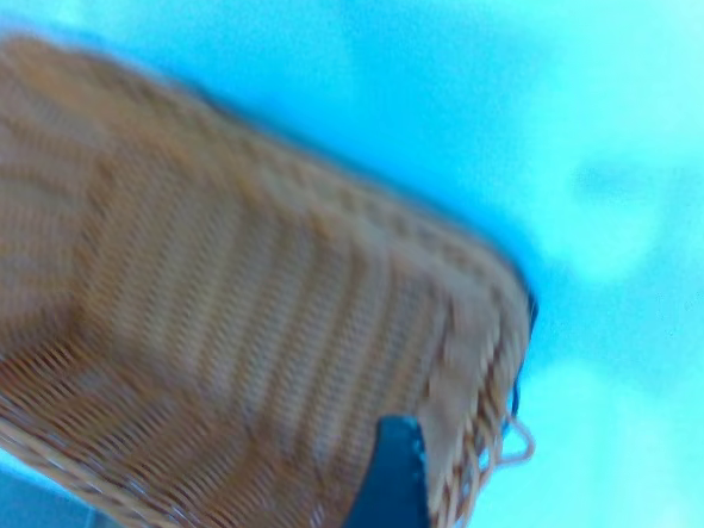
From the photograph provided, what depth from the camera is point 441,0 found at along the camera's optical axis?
0.427m

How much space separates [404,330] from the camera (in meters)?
0.447

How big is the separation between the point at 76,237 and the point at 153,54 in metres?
0.132

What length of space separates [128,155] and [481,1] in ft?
0.791

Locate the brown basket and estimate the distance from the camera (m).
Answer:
(222, 311), 0.479 m

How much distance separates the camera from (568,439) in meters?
0.440

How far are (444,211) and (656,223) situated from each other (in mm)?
118

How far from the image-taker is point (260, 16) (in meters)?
0.453

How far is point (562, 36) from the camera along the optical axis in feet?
1.368

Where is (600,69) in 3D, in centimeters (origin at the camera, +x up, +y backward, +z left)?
(10.9, -41.5, -13.9)

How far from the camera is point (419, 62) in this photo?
17.09 inches

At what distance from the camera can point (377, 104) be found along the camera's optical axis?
44.3 centimetres

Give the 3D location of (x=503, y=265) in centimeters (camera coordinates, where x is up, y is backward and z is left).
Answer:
(-0.1, -42.5, -8.8)

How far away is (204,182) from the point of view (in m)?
0.469

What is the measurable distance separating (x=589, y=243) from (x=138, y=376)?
30.1 centimetres
